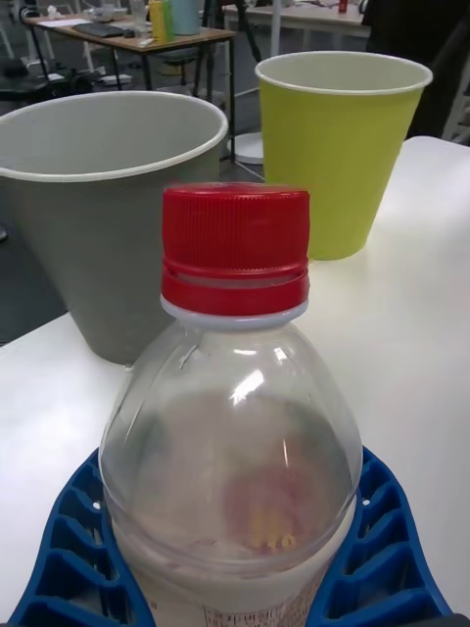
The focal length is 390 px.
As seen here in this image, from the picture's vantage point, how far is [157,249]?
319 millimetres

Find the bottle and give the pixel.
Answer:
(236, 441)

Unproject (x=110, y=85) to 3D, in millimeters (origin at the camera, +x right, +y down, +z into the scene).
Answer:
(-988, -1837, 3052)

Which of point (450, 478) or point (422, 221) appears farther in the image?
point (422, 221)

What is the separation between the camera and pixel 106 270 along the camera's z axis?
1.044ft

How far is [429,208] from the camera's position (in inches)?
26.60

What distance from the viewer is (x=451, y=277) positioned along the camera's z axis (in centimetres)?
53.7

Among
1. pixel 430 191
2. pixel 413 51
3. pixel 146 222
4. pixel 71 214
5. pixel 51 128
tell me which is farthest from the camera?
pixel 413 51

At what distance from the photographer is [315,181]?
0.477 metres

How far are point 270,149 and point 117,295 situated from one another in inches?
11.37

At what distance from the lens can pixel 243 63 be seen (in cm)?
307.0

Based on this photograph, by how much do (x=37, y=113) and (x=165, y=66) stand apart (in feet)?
9.877

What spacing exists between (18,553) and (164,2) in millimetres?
2475

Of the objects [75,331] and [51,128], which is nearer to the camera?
[51,128]

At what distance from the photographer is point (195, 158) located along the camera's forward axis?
28.1cm

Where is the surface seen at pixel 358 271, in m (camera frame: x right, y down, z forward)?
(0.178, -0.062, 0.547)

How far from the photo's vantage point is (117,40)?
209.0cm

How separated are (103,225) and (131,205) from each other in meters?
0.027
